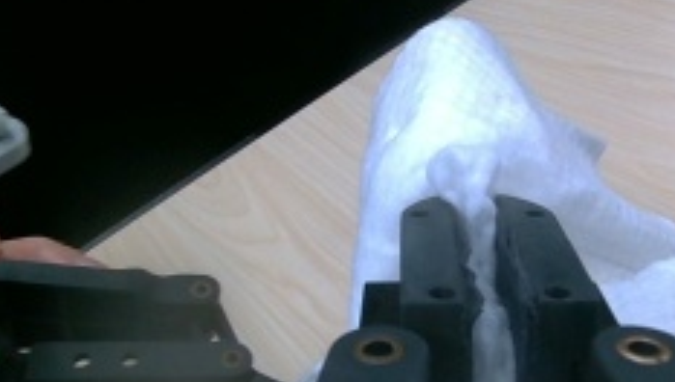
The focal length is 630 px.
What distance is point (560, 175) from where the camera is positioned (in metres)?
0.124

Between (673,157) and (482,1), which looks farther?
(482,1)

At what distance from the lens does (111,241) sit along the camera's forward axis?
1.508 ft

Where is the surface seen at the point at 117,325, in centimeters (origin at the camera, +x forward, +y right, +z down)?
(16.3, -5.4, 3.4)

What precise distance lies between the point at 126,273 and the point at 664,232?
131mm

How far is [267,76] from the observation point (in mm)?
804

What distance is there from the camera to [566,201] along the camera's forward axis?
124 millimetres

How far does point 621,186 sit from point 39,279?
0.913 ft

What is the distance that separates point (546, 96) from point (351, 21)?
1.590ft

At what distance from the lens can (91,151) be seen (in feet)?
2.339

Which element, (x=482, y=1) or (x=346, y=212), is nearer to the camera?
(x=346, y=212)

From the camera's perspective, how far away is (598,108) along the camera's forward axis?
0.376 meters

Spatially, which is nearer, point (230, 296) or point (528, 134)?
point (528, 134)

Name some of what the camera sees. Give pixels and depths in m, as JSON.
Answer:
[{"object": "white wipe", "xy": [462, 125], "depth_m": 0.129}]

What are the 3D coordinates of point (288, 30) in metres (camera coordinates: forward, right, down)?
(0.797, -0.058, -0.198)

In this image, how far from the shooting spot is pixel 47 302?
6.18 inches

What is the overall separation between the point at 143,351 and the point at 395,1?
79.1cm

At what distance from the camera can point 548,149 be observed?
0.125m
